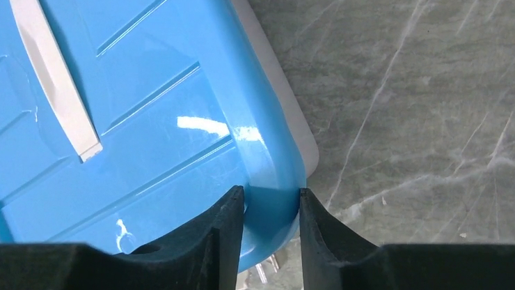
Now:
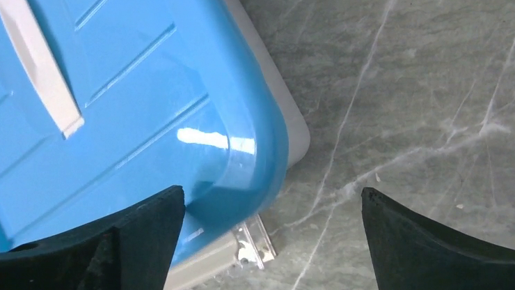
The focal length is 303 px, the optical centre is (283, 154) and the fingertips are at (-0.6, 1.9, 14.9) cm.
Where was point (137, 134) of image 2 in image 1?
[156, 168]
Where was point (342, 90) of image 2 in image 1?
[353, 112]
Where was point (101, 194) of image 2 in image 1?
[120, 219]
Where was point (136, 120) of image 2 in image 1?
[155, 155]
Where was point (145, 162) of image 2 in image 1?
[166, 192]
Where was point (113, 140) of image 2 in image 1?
[131, 171]
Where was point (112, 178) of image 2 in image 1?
[131, 204]
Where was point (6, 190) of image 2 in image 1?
[20, 207]
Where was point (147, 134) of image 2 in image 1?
[167, 167]
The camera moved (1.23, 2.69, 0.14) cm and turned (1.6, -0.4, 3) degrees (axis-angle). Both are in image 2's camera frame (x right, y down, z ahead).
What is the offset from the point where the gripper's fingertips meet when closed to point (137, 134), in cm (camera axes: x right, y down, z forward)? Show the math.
Match in image 1: (156, 168)
Lens distortion: small
Without the rotation = (156, 168) rotated by (-1.6, 0.4, -3) degrees = (159, 183)
Parallax in y = 183 - 134 = 49 px
Pixels from centre = 183 - 154 = 29 px
Depth = (focal length × move down - pixels from centre × move ahead) / parallax = (303 × 2.69 - 29 × 0.14) / 49 = (815.07 - 4.06) / 49 = 811.01 / 49 = 16.6 cm
Right of the camera = (x - centre x) × depth / focal length = (137 - 283) × 16.6 / 303 = -8.0 cm
Down from the camera = (y - centre y) × depth / focal length = (134 - 154) × 16.6 / 303 = -1.1 cm
Offset = (right, down, depth) - fingertips = (-8.0, -1.1, 16.6) - (-0.6, 1.9, 14.9) = (-7.4, -3.0, 1.7) cm
Is that point where the fingertips would close? no
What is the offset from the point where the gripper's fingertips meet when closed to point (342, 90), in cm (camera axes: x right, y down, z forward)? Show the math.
Match in image 1: (353, 112)
Lens distortion: small
Without the rotation = (353, 112) rotated by (-1.6, 0.4, -3) degrees = (353, 117)
Parallax in y = 117 - 90 = 27 px
Pixels from centre = 117 - 154 = -37 px
Depth = (focal length × move down - pixels from centre × move ahead) / parallax = (303 × 2.69 - (-37) × 0.14) / 27 = (815.07 - (-5.18)) / 27 = 820.25 / 27 = 30.4 cm
Right of the camera = (x - centre x) × depth / focal length = (342 - 283) × 30.4 / 303 = 5.9 cm
Down from the camera = (y - centre y) × depth / focal length = (90 - 154) × 30.4 / 303 = -6.4 cm
Offset = (right, down, depth) - fingertips = (5.9, -6.4, 30.4) - (-0.6, 1.9, 14.9) = (6.5, -8.3, 15.5) cm
Is that point where the fingertips would close? no
